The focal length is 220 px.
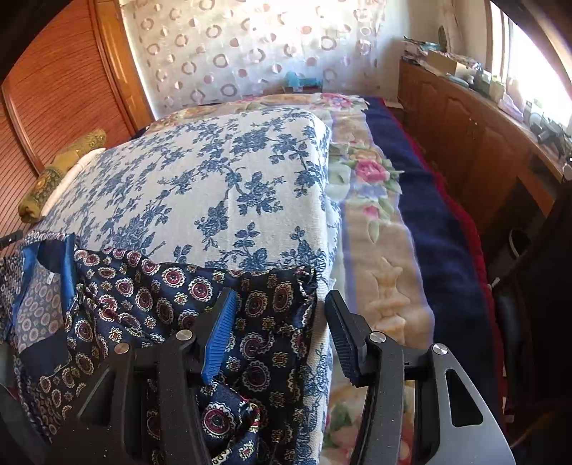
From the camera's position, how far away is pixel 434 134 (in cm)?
108.1

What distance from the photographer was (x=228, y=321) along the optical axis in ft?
0.324

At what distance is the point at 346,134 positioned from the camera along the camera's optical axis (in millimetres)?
769

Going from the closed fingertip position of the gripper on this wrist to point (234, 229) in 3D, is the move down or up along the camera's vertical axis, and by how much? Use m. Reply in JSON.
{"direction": "up", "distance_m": 0.042}

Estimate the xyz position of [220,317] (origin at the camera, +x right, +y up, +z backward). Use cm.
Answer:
(-2.6, -3.5, -8.9)

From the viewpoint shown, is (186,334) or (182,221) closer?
(186,334)

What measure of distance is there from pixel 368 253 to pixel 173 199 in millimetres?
384

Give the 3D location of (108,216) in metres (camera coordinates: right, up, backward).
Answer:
(-0.214, 0.026, -0.209)

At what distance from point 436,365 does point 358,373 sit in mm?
30

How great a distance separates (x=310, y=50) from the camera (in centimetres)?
133.3

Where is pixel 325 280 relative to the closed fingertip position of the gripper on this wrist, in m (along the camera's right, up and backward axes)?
(0.028, 0.009, -0.007)

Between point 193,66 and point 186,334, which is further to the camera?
point 193,66

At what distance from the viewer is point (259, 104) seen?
1.082m

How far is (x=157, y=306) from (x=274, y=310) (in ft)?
0.271

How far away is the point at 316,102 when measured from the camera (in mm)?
1028

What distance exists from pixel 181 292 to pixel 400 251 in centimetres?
43.7

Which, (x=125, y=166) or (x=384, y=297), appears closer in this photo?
(x=125, y=166)

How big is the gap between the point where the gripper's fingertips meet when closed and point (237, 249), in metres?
0.050

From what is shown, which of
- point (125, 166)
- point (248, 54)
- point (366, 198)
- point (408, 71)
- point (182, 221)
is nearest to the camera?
point (182, 221)

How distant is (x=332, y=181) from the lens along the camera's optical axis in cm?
58.9

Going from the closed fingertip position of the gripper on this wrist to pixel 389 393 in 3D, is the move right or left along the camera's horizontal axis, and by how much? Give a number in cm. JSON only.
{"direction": "right", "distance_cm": 3.1}

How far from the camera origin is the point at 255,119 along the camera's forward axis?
30.4 cm

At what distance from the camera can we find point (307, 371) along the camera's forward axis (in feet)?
0.322

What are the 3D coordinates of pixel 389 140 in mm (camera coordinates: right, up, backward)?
(425, 377, -717)

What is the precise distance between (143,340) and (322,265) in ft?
0.423

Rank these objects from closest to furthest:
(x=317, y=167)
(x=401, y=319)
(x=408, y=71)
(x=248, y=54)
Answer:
(x=317, y=167), (x=401, y=319), (x=408, y=71), (x=248, y=54)

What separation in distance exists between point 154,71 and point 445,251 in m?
2.525
